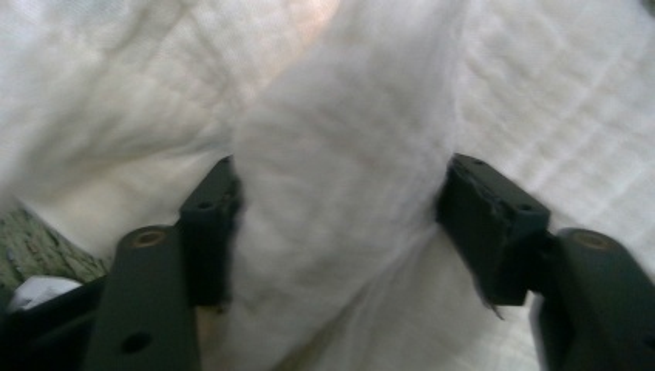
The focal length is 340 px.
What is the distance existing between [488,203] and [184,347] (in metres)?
0.073

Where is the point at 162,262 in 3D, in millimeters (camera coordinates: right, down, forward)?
(-33, 15, 67)

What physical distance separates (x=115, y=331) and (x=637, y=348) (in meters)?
0.079

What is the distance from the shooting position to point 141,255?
2.67 inches

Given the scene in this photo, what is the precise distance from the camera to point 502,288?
8.0 centimetres

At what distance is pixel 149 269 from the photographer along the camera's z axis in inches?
2.53

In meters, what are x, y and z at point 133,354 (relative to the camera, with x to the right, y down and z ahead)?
(-0.028, 0.025, 0.048)

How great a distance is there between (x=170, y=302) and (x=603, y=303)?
0.074 metres

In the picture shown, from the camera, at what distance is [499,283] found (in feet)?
0.261

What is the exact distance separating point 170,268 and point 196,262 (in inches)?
0.60

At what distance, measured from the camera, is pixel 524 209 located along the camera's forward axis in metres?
0.078

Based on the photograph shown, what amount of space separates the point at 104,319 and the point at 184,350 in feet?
0.052

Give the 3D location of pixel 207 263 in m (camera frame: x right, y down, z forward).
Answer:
(-0.028, 0.019, 0.081)

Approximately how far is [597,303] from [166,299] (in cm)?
7.4

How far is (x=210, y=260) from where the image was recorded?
80 millimetres

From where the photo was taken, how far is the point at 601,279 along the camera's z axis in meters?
0.062

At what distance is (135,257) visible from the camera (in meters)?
0.067

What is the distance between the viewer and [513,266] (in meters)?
0.079
